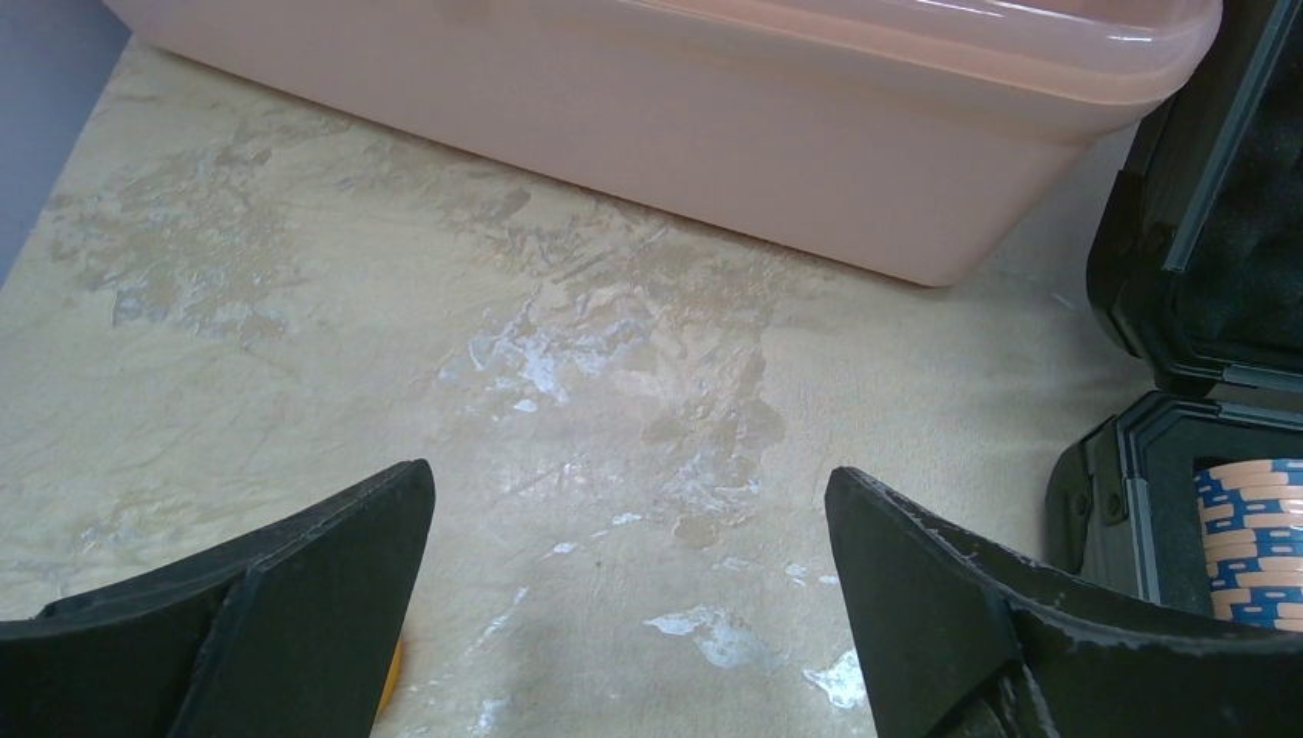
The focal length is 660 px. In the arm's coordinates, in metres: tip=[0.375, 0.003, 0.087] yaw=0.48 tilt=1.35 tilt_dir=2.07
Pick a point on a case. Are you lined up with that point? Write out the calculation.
Case: at (1196, 254)
Spot straight below the gripper: (646, 559)
Gap right in the image ≈ 0.155 m
Gap up in the image ≈ 0.066 m
Image right, in the arm's axes = (cos(yaw), sin(yaw)) = (cos(0.48), sin(0.48)) = (0.887, 0.462)
Image up, in the arm's axes = (-sin(yaw), cos(yaw)) = (-0.462, 0.887)
Move = gap right × image right + gap up × image up = 0.155 × (0.887, 0.462) + 0.066 × (-0.462, 0.887) = (0.107, 0.130) m
Goal = tip + move = (0.375, 0.003) + (0.107, 0.130) = (0.482, 0.133) m
Distance to move = √(0.107² + 0.130²) = 0.168 m
Lined up (within 0.02 m)? 0.168 ≥ 0.02, so no
